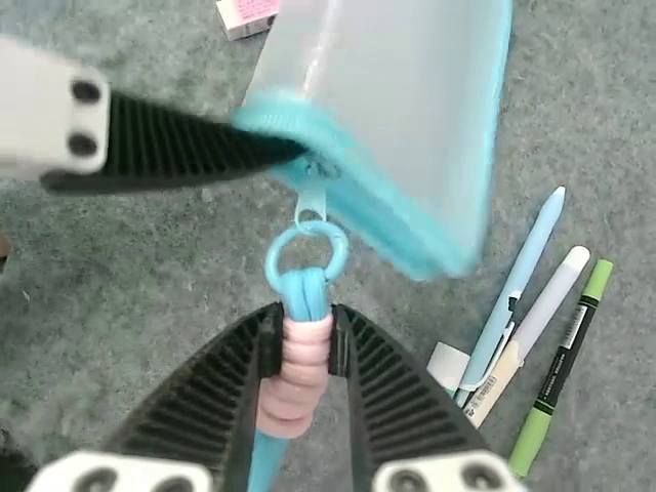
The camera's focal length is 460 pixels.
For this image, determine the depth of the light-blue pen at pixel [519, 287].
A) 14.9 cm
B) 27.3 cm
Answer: B) 27.3 cm
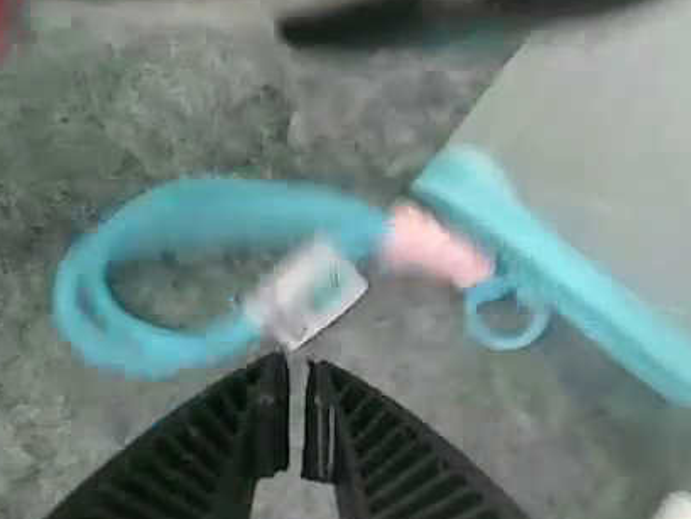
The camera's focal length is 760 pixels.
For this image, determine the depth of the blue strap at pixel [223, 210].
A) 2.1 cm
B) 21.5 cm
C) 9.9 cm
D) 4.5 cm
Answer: B) 21.5 cm
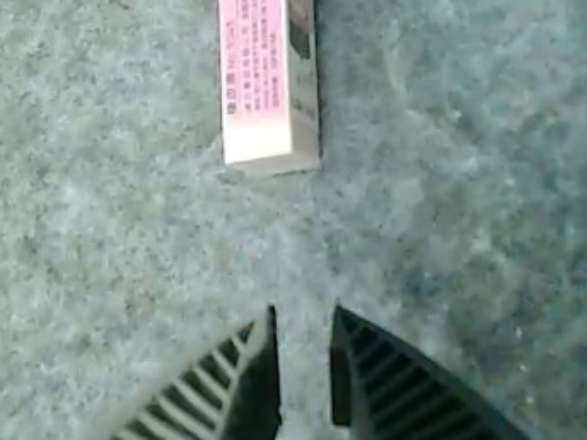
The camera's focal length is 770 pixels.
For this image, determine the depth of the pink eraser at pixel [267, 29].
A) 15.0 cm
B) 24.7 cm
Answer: A) 15.0 cm
